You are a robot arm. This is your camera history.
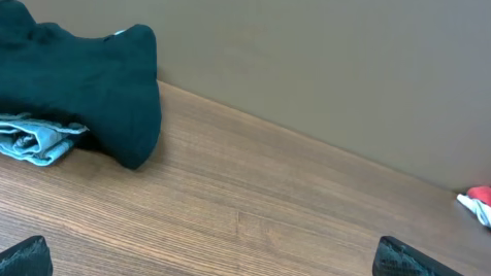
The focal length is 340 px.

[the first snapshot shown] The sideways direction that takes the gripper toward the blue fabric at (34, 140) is left.
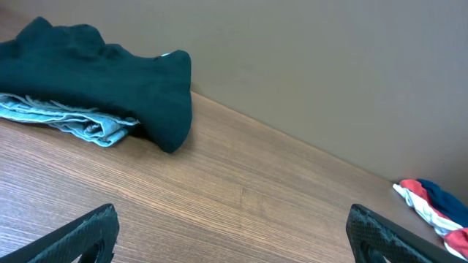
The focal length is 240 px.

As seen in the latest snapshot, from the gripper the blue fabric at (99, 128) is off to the left.
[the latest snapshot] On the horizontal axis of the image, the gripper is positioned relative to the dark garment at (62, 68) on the right.
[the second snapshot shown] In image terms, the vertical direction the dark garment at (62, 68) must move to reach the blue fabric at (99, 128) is down.
